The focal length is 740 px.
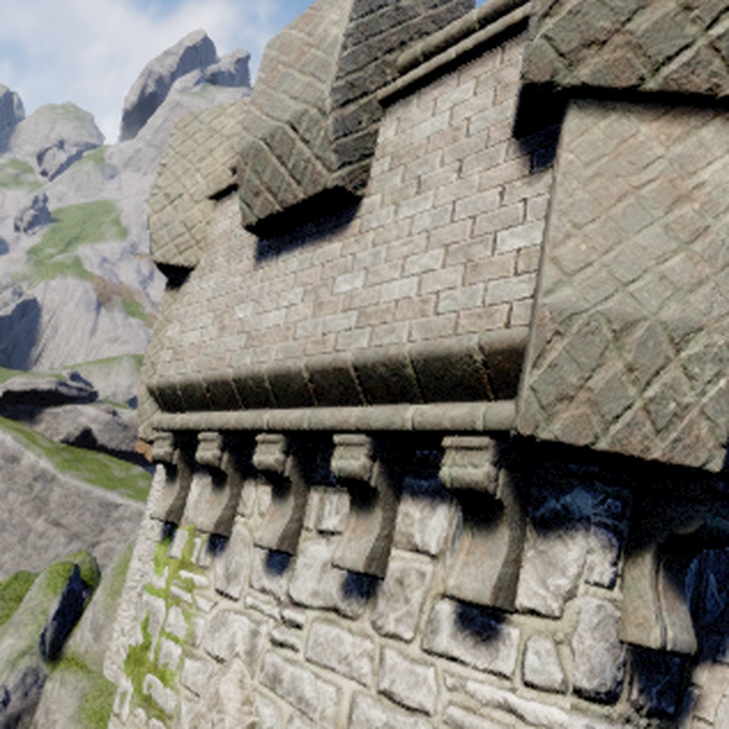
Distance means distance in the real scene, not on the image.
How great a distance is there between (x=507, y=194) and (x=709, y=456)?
1.71m

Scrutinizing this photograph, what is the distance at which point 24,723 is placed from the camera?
63.3 feet

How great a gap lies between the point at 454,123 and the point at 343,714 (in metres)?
3.80

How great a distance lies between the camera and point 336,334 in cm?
511

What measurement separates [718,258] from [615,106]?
0.92m

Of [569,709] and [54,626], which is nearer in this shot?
[569,709]

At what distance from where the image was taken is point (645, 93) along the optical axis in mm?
3803

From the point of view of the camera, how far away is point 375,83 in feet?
18.2

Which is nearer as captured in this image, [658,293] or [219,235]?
[658,293]

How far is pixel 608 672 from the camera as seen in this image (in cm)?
377

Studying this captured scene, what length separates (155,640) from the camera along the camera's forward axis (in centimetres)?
670

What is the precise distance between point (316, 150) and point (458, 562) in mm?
3058

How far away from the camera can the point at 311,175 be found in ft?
17.9

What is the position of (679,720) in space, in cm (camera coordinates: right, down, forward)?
(157, 181, 410)

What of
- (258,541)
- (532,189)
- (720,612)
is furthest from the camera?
(258,541)

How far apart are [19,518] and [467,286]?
198 ft

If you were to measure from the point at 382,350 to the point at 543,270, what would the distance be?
4.01ft

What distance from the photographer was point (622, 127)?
383 centimetres

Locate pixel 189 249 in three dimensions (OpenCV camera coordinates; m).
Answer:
(-1.87, -1.23, 7.56)

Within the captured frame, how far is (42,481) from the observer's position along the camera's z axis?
5694 centimetres

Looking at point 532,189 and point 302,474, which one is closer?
point 532,189

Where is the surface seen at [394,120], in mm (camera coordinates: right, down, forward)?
(192, -1807, 5430)

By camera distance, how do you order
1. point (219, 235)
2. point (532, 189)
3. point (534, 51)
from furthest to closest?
point (219, 235) > point (532, 189) > point (534, 51)
